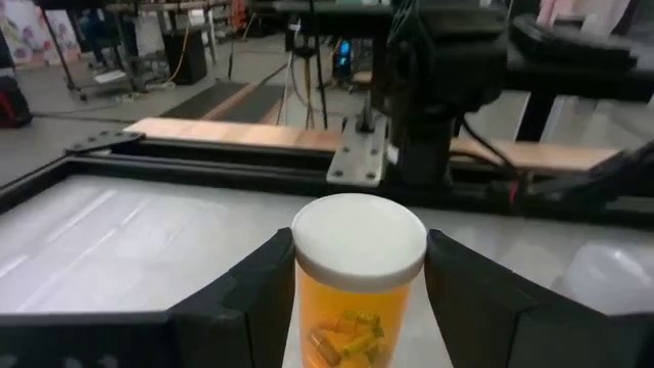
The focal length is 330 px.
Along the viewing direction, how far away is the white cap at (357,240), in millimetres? ~103 mm
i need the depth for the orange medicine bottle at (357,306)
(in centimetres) ~9.8 cm
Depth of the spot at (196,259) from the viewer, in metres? ~0.240 m
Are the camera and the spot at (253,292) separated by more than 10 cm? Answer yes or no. No
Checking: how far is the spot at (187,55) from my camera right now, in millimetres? ~3563 mm
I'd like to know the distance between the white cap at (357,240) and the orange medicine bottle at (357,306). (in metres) ~0.019 m
